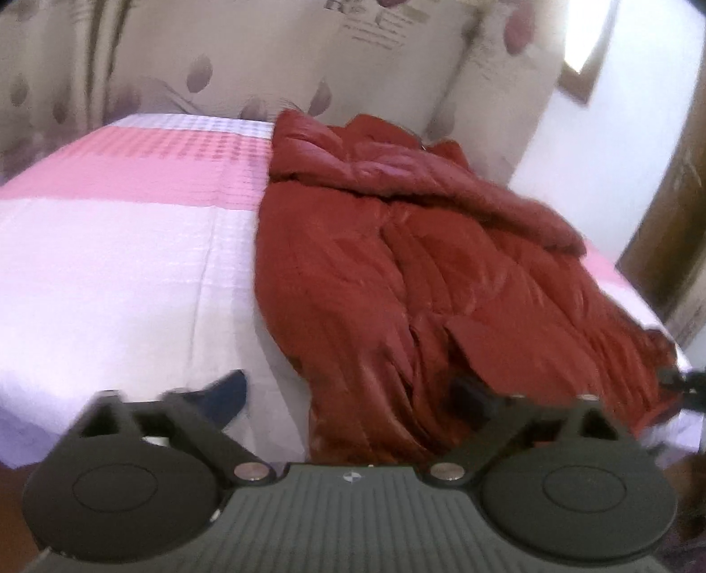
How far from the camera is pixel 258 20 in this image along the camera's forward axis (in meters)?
0.473

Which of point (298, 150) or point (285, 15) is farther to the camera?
point (285, 15)

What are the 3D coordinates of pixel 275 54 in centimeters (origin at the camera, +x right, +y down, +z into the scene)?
(-14.7, -44.5, 52.3)

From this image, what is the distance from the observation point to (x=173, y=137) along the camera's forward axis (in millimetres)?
442

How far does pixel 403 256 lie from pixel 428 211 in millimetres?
118

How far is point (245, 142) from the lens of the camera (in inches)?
18.98

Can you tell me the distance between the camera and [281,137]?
368mm

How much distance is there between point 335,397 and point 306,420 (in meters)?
0.025

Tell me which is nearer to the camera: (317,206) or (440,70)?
(317,206)

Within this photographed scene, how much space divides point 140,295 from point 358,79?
0.571 m

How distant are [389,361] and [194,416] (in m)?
0.100

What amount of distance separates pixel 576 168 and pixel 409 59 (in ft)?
1.796

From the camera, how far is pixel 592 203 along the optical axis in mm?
811

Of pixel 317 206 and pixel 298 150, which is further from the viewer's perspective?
pixel 298 150

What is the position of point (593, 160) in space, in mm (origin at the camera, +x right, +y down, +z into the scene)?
(669, -361, 723)

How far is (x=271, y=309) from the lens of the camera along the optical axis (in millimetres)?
183

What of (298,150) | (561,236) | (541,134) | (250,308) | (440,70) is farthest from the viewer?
(541,134)

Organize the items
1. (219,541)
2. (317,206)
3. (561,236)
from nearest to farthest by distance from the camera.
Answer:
(219,541) < (317,206) < (561,236)

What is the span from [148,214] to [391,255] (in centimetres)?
21.8

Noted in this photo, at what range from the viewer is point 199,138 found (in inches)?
17.97

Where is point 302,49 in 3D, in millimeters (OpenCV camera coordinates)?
(-94, -449, 522)

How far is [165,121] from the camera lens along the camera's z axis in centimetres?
51.2

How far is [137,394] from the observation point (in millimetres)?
134
